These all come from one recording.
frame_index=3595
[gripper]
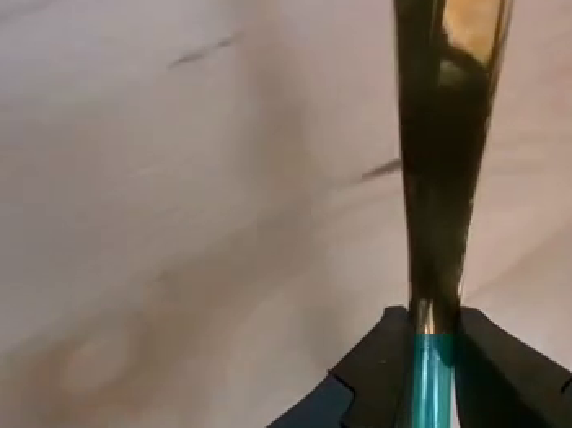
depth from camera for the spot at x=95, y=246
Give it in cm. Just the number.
10.1

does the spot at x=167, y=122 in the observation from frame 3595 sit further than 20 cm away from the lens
no

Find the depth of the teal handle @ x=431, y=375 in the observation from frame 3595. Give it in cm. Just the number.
9.8

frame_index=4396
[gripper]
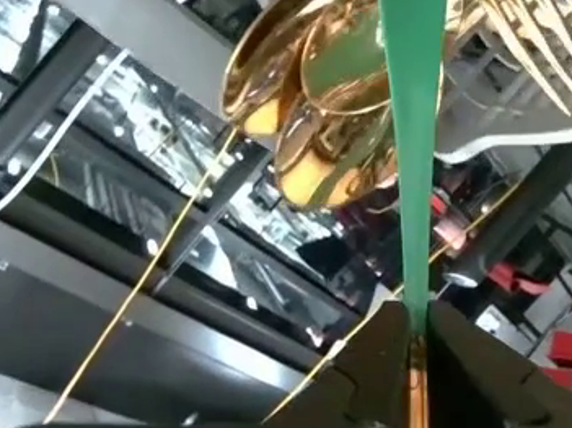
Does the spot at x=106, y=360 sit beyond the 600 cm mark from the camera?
no

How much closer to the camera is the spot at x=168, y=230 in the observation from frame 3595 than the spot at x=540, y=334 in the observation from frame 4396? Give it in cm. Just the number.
393.0

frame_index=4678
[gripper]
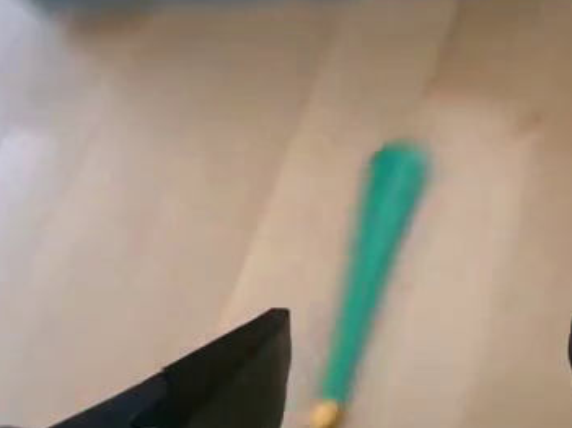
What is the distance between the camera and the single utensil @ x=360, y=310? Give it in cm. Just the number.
19.1

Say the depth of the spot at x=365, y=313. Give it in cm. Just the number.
19.0

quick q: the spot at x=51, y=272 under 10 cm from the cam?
no

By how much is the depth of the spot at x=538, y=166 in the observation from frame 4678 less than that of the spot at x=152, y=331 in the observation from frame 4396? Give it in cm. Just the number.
317.4

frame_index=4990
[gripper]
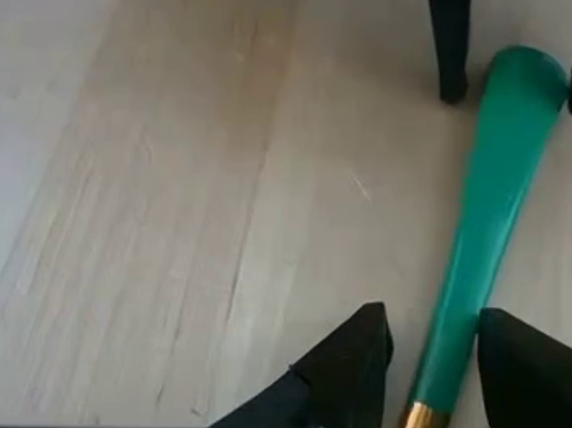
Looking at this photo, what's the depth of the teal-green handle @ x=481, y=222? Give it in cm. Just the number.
10.7

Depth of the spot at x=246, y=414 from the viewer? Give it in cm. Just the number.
6.4

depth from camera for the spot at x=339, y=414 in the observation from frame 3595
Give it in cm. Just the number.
6.2

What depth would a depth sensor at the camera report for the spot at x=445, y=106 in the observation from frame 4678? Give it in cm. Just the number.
21.3

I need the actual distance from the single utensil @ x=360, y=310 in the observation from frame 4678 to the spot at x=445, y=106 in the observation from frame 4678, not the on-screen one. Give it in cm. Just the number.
9.2

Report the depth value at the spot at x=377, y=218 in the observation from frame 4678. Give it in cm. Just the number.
20.1

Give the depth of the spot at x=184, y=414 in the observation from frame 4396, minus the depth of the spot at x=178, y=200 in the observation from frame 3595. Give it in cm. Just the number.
355.9

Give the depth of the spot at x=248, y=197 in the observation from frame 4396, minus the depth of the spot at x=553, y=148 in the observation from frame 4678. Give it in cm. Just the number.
336.7

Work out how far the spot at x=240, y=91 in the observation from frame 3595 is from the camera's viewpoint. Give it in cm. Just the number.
10.9

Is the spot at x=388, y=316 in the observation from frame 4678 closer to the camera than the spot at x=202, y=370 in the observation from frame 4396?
yes

